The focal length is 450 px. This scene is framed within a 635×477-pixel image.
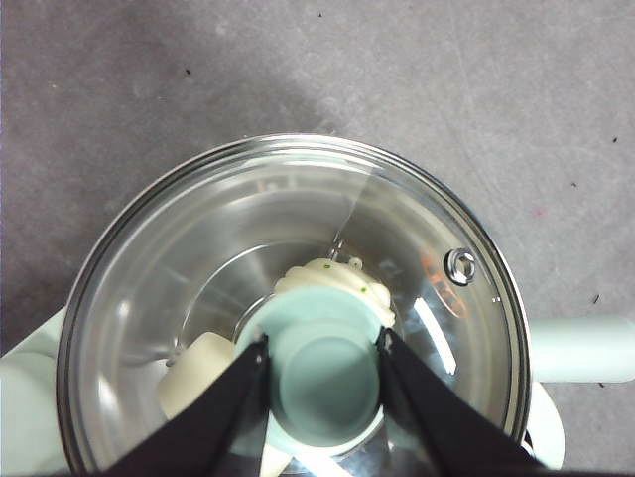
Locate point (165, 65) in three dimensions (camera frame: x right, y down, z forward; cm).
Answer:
(-10.9, -11.9, 30.9)

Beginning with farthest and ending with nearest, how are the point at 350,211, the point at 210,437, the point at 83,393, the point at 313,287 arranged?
the point at 350,211
the point at 83,393
the point at 313,287
the point at 210,437

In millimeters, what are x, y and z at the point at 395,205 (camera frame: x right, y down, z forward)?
(27, -13, 174)

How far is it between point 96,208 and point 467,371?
0.246 metres

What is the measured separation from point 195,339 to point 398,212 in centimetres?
9.6

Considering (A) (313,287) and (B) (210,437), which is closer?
(B) (210,437)

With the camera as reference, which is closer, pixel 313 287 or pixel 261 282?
pixel 313 287

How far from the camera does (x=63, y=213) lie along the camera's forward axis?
0.951ft

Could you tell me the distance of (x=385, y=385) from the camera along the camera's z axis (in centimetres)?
10.6

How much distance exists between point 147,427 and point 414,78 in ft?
0.928

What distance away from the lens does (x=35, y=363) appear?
212 mm

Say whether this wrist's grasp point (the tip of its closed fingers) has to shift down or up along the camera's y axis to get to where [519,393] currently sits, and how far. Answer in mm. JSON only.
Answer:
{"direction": "down", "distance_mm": 25}

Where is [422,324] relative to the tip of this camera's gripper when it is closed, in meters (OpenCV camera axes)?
(0.037, 0.004, 0.054)

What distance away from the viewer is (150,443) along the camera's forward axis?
74 millimetres

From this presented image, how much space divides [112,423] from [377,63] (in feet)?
0.927

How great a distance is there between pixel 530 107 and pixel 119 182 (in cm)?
30.0

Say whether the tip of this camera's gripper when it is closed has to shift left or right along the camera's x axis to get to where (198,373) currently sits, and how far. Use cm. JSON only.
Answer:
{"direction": "left", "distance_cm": 4.9}

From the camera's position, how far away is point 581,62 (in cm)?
35.3

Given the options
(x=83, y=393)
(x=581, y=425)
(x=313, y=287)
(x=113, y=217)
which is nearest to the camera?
(x=313, y=287)

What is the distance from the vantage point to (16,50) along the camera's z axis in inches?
11.66

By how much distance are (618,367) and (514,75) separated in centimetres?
22.9

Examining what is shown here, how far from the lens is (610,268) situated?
0.340 metres

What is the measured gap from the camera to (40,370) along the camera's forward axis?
0.687 feet

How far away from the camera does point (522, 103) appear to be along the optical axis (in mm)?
342

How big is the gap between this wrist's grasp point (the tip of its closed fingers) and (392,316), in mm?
55

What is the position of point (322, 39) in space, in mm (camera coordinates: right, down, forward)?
(-1, -144, 326)

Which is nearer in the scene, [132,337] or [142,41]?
[132,337]
